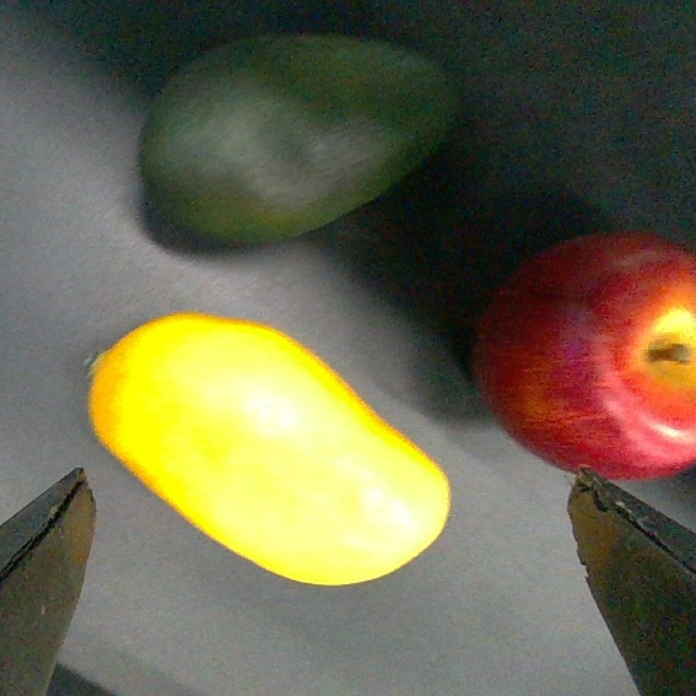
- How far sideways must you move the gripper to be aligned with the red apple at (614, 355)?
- Looks like 8.5 cm right.
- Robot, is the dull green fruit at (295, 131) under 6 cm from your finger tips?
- No
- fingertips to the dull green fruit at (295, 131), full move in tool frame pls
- Move 0.3 cm left, 4.5 cm up and 8.2 cm forward.
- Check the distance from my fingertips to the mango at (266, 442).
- 6.1 cm away.
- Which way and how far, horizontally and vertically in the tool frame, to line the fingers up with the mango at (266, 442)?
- The sideways and vertical offset from the gripper's axis to the mango at (266, 442) is 1.0 cm left and 3.2 cm down.
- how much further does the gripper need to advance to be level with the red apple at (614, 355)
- Approx. 6.0 cm.
